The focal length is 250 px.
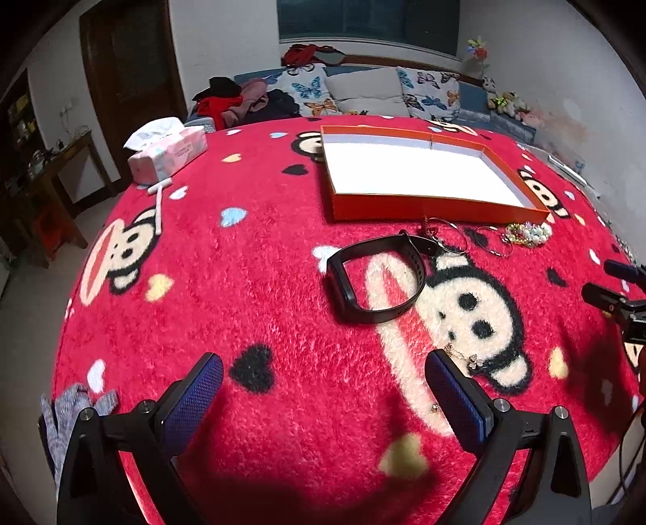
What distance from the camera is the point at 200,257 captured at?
0.211 m

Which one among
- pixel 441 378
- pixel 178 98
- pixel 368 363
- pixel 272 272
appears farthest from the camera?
pixel 178 98

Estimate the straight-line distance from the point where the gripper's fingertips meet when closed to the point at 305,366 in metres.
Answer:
0.031

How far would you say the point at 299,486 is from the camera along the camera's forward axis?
0.345 ft

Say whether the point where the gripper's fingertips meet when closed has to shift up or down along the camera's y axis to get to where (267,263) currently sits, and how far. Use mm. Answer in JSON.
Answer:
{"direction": "up", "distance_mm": 49}

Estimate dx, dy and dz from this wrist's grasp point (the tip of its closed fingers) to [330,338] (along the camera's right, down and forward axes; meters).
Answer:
(0.004, 0.004, 0.032)

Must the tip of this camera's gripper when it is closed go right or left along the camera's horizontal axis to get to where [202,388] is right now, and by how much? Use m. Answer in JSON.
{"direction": "left", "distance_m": 0.052}

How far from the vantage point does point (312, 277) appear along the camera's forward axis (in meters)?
0.194

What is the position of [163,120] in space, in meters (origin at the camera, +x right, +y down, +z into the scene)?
(-0.290, -0.291, 0.307)

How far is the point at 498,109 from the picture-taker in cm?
142.9

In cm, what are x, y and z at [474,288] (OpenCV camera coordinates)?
(12.9, 0.6, 18.4)

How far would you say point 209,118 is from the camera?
3.334 ft

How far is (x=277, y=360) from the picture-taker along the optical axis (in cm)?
15.3

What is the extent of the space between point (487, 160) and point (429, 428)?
1.419ft

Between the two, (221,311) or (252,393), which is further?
(221,311)

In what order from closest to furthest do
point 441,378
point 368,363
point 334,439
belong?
point 441,378 → point 334,439 → point 368,363

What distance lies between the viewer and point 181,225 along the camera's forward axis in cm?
24.1

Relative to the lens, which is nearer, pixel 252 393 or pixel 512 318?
pixel 252 393

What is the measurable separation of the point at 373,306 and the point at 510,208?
211mm

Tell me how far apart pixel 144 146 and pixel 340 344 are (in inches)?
16.23

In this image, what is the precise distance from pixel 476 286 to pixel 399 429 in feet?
0.442

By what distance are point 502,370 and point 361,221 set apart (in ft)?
0.599

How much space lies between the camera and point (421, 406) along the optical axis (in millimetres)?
132

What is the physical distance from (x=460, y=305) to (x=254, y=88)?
1672mm

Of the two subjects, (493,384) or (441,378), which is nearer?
(441,378)

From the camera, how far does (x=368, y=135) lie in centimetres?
33.1

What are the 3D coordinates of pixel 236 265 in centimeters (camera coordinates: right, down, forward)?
(-7.4, -1.3, 20.4)
